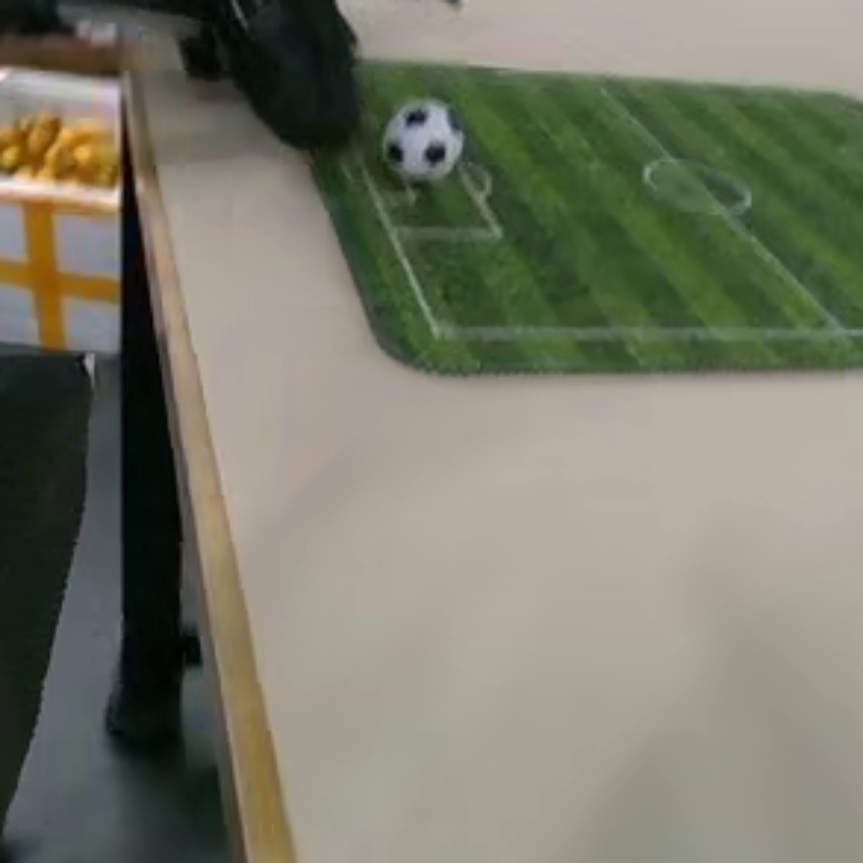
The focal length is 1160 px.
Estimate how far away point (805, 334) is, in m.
0.281
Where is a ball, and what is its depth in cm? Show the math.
Position in the image: (425, 139)
Edge pixels: (424, 101), (424, 181)
Apparent size = 181 - 101 = 80 px
Actual size ≈ 2.2 cm
Depth = focal length · actual size / apparent size = 1160 · 2.2 / 80 = 31.9 cm
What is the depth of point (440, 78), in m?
0.417
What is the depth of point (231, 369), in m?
0.237
